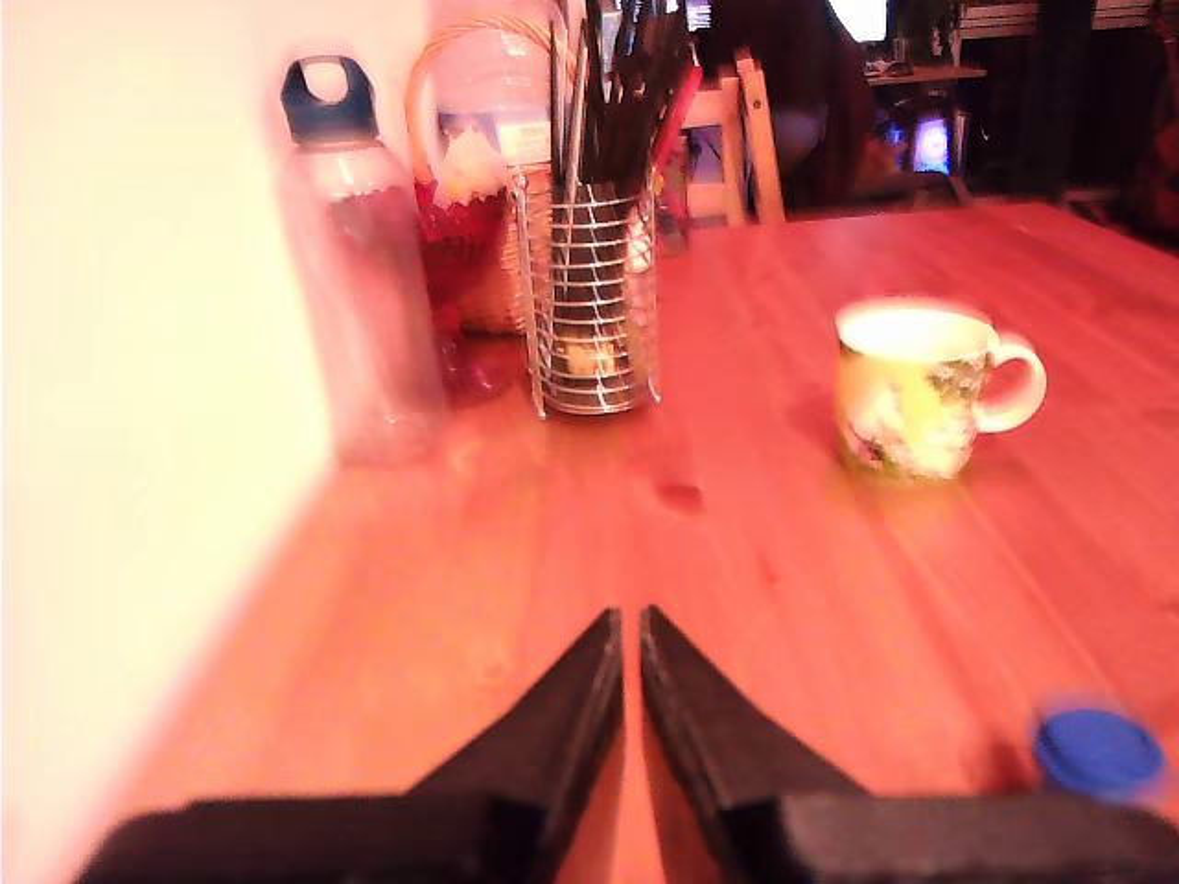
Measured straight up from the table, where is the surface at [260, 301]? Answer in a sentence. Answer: It's 10 centimeters up.
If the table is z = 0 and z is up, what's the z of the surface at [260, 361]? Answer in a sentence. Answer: Its height is 7 centimeters.
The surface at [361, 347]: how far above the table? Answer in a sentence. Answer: Its height is 5 centimeters.
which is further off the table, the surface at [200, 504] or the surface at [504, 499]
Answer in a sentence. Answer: It's the surface at [200, 504].
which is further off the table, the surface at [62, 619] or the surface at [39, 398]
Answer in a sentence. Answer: The surface at [39, 398] is higher.
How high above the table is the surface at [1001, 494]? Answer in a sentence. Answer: Its height is 0 centimeters.
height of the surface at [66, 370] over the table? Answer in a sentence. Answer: Its height is 12 centimeters.
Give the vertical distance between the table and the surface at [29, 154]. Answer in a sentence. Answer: Its height is 20 centimeters.
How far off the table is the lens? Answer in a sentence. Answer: The camera is at 23 centimeters.
